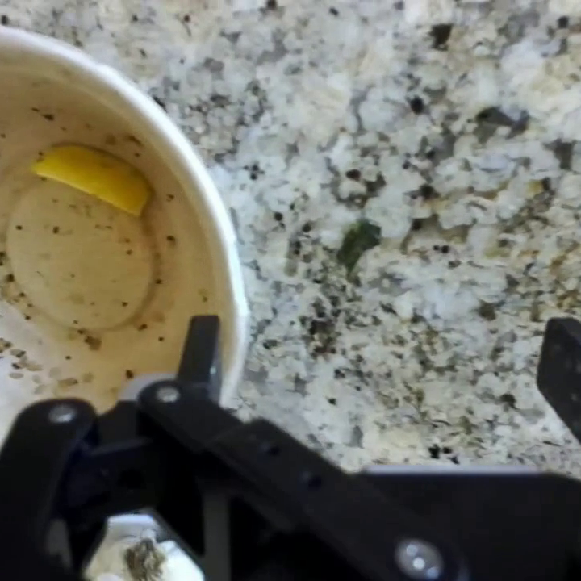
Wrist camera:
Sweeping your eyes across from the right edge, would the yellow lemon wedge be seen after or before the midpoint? after
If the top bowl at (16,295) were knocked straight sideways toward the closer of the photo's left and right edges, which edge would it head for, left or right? left
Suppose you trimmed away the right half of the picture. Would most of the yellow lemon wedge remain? yes
